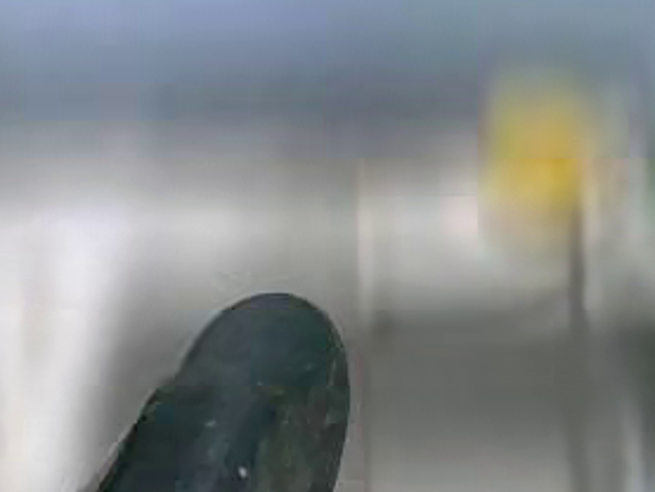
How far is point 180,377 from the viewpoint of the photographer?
0.273 ft

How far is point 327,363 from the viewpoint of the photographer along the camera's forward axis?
9.7cm

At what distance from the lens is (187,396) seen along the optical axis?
0.08 meters

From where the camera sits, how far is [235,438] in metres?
0.07

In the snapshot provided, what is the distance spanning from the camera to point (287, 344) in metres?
0.09
